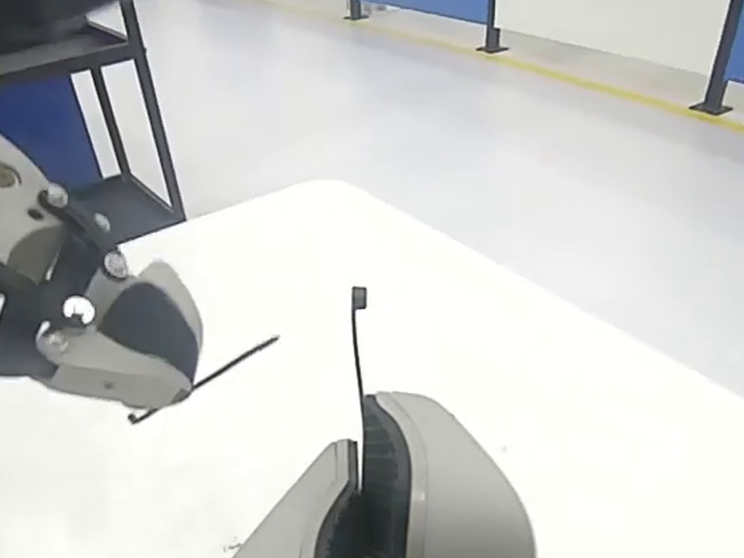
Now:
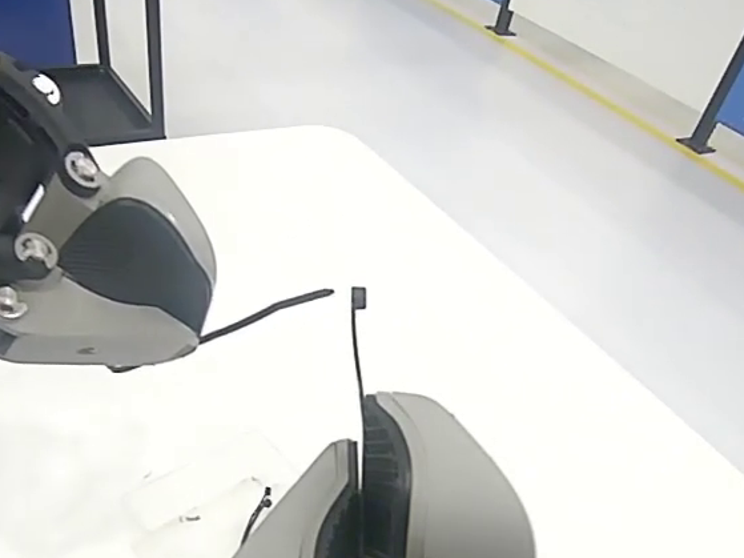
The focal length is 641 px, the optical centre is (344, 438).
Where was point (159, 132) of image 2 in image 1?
[179, 217]
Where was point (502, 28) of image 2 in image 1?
[493, 46]
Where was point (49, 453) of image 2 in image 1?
[105, 512]
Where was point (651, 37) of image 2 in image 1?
[641, 16]
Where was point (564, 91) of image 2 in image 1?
[566, 88]
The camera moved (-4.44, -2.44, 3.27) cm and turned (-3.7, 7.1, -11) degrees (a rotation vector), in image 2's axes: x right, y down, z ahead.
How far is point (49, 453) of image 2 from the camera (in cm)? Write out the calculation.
In image 1: (105, 512)
Lens distortion: too large to triangulate
Depth by eye ≈ 40.1 cm
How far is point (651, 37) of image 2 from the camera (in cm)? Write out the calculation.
In image 1: (641, 16)
Lens distortion: too large to triangulate
Depth by eye ≈ 298.0 cm
